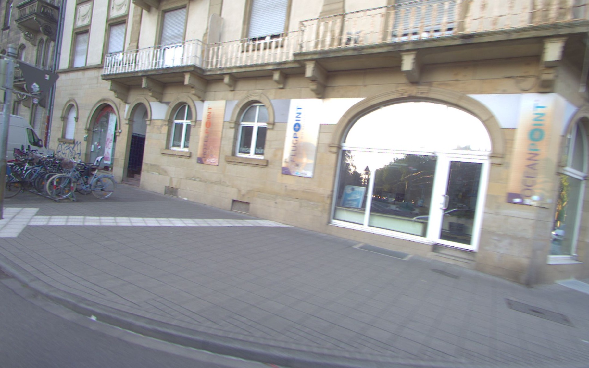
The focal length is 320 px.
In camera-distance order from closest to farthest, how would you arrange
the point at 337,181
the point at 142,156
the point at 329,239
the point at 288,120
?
the point at 329,239 < the point at 337,181 < the point at 288,120 < the point at 142,156

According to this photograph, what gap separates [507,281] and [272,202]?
6273 millimetres

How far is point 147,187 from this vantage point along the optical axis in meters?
13.4

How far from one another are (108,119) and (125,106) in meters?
3.37

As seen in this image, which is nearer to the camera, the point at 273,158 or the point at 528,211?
the point at 528,211

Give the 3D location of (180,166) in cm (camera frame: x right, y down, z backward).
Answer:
(-440, -62, -1236)

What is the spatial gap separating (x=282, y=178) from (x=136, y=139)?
28.5ft

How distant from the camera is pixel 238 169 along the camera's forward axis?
10.8 meters

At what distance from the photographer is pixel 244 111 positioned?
1109cm

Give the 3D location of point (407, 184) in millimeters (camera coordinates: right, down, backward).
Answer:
(4665, 37, -13244)

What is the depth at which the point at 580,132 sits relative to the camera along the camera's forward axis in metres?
8.21

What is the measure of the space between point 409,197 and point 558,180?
6344 millimetres

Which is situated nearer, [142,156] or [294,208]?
[294,208]

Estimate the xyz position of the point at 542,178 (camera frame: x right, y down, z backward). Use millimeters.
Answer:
(4984, -109, -6421)

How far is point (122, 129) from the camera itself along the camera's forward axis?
14693mm

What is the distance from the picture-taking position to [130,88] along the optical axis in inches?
572

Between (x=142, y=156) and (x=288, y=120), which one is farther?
(x=142, y=156)

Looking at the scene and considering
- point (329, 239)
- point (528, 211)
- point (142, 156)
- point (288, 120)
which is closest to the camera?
point (528, 211)

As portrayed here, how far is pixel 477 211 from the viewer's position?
282 inches

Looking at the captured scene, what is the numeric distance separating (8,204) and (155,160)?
231 inches

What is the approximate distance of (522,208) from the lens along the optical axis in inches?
258

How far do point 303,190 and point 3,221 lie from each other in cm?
668

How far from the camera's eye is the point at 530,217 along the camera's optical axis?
648 cm
